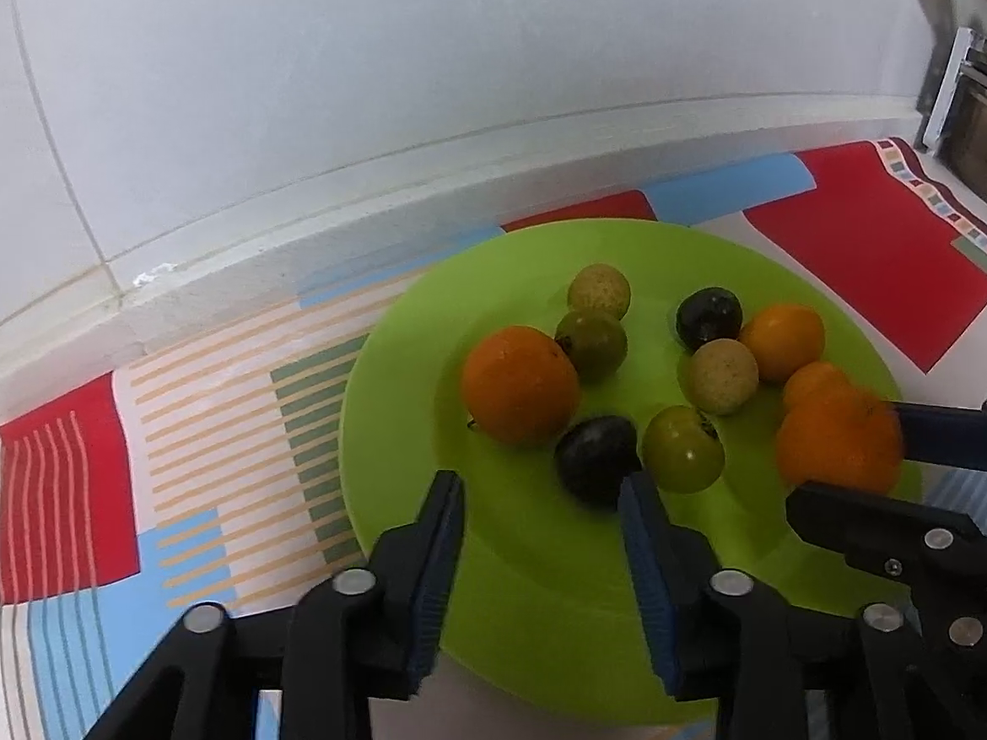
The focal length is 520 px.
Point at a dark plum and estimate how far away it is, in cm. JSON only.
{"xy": [597, 459], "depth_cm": 15.2}
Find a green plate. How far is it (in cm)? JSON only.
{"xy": [397, 398], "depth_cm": 17.9}
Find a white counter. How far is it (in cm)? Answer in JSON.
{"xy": [229, 280], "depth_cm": 19.7}
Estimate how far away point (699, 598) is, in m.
0.07
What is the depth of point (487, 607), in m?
0.13
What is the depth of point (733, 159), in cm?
31.3
